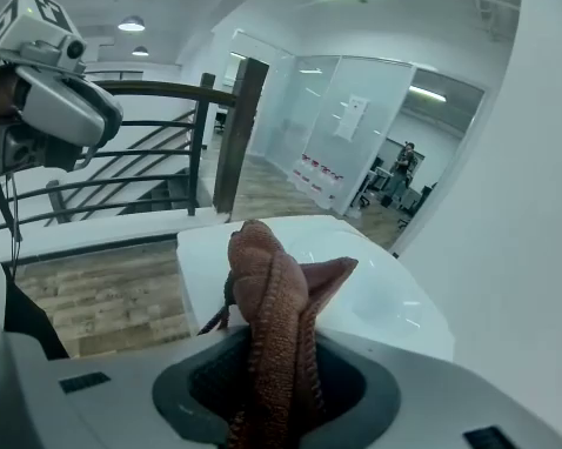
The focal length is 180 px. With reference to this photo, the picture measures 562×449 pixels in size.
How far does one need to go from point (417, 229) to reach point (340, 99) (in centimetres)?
223.5

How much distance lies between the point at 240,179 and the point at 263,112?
1.936 meters

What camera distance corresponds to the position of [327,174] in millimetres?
2607

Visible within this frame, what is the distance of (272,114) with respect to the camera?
3.574 m

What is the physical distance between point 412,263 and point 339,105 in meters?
2.980

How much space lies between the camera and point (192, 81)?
2.735 meters

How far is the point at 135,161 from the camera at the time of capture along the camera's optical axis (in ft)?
6.207

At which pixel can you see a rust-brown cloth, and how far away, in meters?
(272, 288), 0.089 meters

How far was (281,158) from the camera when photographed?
361.5cm

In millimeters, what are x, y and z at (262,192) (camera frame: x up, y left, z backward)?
(459, 255, -2491)

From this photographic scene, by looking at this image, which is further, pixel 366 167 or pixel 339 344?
pixel 366 167

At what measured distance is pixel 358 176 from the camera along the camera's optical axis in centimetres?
241.4

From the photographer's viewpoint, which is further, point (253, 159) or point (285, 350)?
point (253, 159)

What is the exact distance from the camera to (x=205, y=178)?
2.312 metres

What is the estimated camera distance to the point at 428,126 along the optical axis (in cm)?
378.3

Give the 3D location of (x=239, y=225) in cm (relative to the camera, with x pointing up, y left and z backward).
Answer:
(0.0, 5.2, -21.9)

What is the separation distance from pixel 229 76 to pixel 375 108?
2.827 m

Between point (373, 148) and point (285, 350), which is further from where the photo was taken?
point (373, 148)
